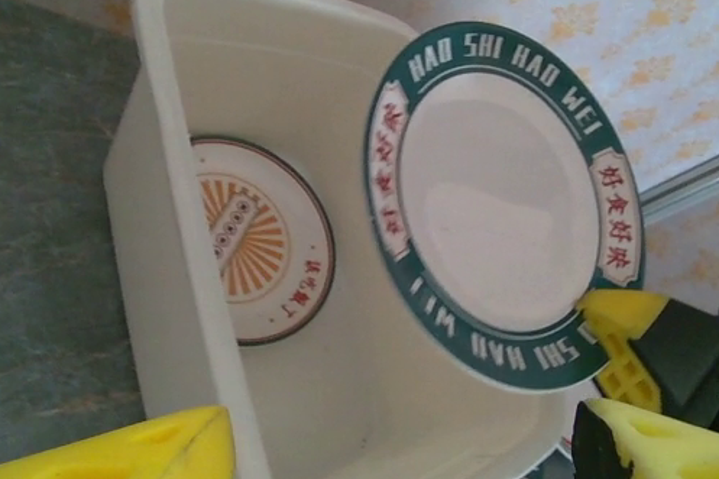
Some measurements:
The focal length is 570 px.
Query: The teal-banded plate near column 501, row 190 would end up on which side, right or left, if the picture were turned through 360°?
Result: right
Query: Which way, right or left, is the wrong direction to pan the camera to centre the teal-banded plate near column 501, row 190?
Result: left
